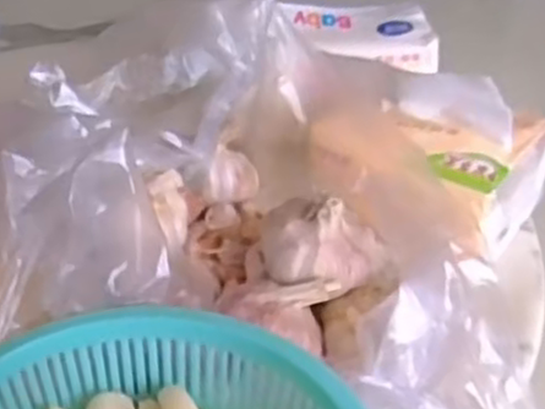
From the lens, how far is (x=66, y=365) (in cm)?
35.8

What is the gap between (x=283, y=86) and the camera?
0.495 meters

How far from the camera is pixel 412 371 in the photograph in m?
0.368

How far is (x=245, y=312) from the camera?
41.5 centimetres

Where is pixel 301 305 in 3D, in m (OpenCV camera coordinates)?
(0.015, 0.052, 0.427)

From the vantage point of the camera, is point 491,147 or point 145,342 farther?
point 491,147

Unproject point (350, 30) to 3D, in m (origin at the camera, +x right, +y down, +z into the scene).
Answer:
(0.054, -0.124, 0.611)

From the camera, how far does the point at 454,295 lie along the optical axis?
40.0 centimetres

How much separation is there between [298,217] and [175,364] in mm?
114

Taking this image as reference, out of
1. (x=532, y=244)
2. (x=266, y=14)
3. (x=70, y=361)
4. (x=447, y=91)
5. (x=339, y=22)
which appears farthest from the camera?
(x=339, y=22)

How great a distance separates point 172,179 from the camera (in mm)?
463

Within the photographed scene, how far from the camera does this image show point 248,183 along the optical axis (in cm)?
55.2

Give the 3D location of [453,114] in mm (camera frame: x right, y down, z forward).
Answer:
(105, -52, 509)

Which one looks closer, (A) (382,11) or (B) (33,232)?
(B) (33,232)

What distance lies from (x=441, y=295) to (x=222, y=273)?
0.491 feet

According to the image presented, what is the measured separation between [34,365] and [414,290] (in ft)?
0.559

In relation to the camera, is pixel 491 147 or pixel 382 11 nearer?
pixel 491 147

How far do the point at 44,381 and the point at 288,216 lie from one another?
160mm

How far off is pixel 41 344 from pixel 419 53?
0.358 m

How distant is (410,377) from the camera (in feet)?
1.202

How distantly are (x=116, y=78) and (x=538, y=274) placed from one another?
0.277 meters

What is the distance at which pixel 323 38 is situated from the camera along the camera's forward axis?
1.986ft

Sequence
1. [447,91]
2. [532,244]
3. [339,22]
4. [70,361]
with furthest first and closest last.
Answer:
[339,22], [532,244], [447,91], [70,361]
